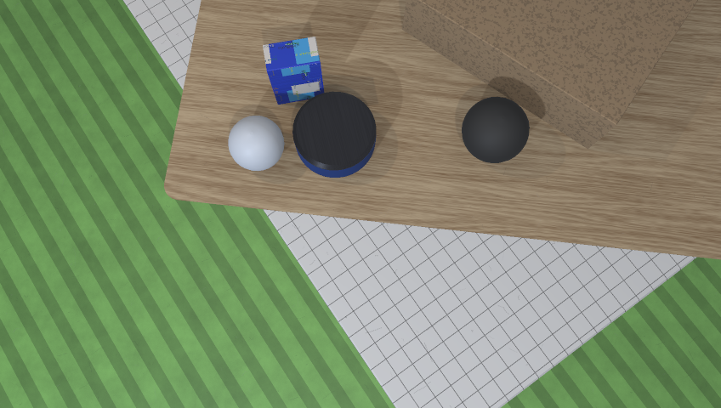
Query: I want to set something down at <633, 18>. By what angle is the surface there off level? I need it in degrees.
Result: 0 degrees
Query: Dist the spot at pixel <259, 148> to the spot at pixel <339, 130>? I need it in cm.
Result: 8 cm
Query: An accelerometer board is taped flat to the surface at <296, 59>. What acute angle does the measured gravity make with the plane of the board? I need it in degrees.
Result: 90 degrees
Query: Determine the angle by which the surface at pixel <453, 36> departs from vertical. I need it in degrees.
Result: 0 degrees
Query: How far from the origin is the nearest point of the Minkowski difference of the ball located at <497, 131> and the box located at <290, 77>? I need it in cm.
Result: 15 cm
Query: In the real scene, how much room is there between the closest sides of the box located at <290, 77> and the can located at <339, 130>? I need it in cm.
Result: 1 cm
